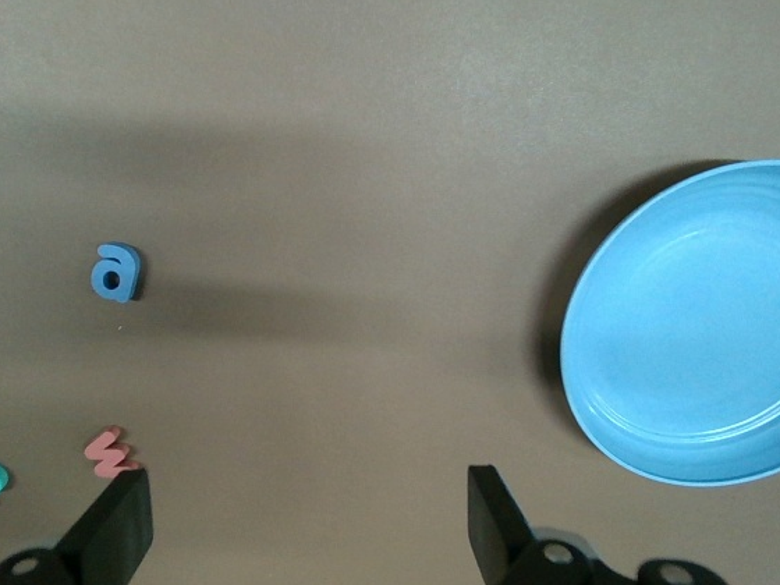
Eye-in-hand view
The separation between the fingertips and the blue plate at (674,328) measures 10.5 inches.
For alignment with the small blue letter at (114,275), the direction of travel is left.
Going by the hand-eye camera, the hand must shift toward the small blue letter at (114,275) up.
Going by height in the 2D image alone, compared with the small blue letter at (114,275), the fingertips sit lower.
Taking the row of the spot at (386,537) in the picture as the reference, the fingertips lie above it.
